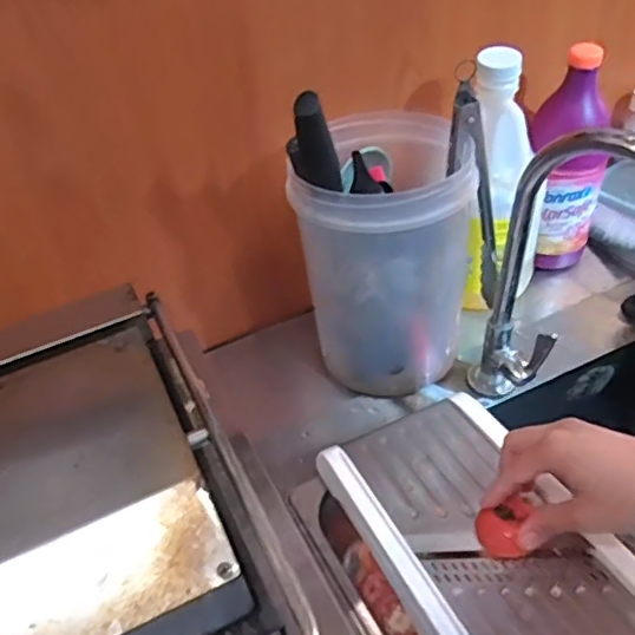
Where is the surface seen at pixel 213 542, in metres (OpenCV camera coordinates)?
(-0.058, 0.124, 0.367)

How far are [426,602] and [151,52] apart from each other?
47.2 centimetres

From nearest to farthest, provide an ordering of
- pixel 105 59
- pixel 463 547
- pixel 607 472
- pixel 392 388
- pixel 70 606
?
1. pixel 70 606
2. pixel 607 472
3. pixel 463 547
4. pixel 105 59
5. pixel 392 388

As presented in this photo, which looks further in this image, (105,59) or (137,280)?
(137,280)

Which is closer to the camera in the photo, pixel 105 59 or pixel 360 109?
pixel 105 59

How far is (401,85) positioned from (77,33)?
303mm

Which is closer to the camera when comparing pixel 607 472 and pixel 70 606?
pixel 70 606

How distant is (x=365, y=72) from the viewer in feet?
2.068

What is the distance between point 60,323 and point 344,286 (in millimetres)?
235

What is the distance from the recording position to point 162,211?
2.055 feet

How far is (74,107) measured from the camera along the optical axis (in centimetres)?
54.7

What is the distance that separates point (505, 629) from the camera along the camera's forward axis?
0.416 metres

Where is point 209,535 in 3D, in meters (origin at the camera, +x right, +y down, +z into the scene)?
(-0.060, 0.121, 0.368)

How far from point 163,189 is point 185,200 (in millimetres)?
24

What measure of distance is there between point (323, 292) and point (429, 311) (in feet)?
0.336

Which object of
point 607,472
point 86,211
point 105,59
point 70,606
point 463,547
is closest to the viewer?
point 70,606

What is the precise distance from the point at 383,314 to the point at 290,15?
0.274 m

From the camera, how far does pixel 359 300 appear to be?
1.947ft

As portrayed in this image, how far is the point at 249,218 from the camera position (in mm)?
673

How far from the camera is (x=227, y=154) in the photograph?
626 mm

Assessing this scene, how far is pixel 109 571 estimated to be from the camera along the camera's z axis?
1.174ft

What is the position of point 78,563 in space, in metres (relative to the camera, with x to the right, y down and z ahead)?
(-0.130, 0.134, 0.360)

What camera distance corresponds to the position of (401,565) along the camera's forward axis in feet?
1.498
